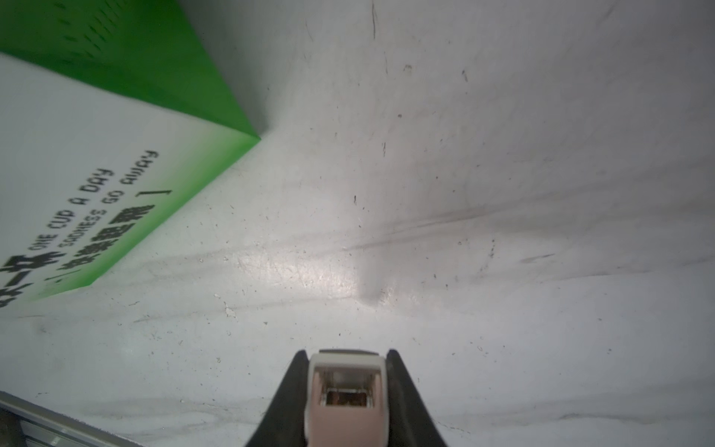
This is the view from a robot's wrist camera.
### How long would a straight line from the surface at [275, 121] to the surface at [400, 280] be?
The straight-line distance between the surface at [275, 121] and the surface at [400, 280] is 11.8 centimetres.

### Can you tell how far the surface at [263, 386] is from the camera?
The camera is separated from the surface at [263, 386] by 20.7 centimetres.

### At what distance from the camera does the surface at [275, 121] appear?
The camera is separated from the surface at [275, 121] by 14.5 centimetres.

